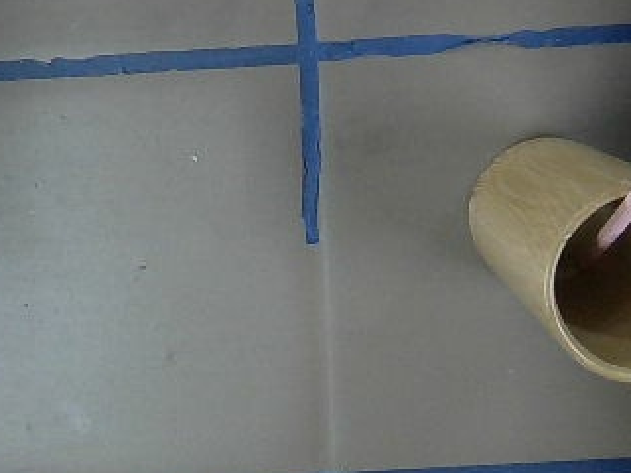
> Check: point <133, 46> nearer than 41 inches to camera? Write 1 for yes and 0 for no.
1
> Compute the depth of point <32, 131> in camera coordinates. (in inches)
roughly 18.3 inches
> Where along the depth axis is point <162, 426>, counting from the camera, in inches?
roughly 20.1 inches
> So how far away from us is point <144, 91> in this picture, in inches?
roughly 18.2 inches
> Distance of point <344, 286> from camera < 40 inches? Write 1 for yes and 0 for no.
1
